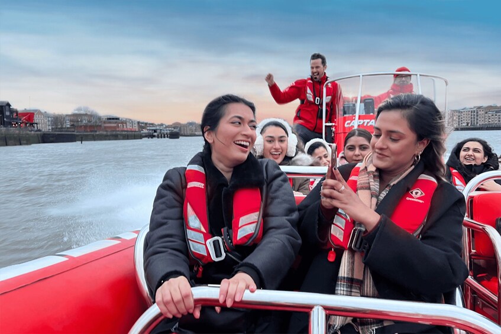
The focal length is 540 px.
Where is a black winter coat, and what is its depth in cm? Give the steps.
Location: (400, 246)
Endpoints: (299, 227), (460, 253)
Apparent size = √((460 - 299)² + (253 - 227)²) = 163 px
Real size ≈ 55.5 cm
Distance from the camera = focal length × real size / apparent size = 540 × 55.5 / 163 = 183.9 cm
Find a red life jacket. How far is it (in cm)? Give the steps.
Location: (398, 215)
Endpoints: (329, 235), (434, 191)
Apparent size = √((434 - 329)² + (235 - 191)²) = 114 px
Real size ≈ 40.2 cm
Distance from the camera = focal length × real size / apparent size = 540 × 40.2 / 114 = 190.4 cm
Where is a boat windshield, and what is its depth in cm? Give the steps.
Location: (375, 94)
Endpoints: (324, 114), (443, 78)
Apparent size = √((443 - 324)² + (114 - 78)²) = 124 px
Real size ≈ 100.8 cm
Distance from the camera = focal length × real size / apparent size = 540 × 100.8 / 124 = 439.0 cm
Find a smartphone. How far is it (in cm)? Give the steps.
Location: (332, 162)
Endpoints: (330, 179), (335, 143)
Apparent size = √((335 - 330)² + (179 - 143)²) = 36 px
Real size ≈ 11.8 cm
Distance from the camera = focal length × real size / apparent size = 540 × 11.8 / 36 = 177.0 cm
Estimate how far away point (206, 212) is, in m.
2.002
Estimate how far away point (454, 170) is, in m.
3.771
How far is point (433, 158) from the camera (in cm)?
197.2
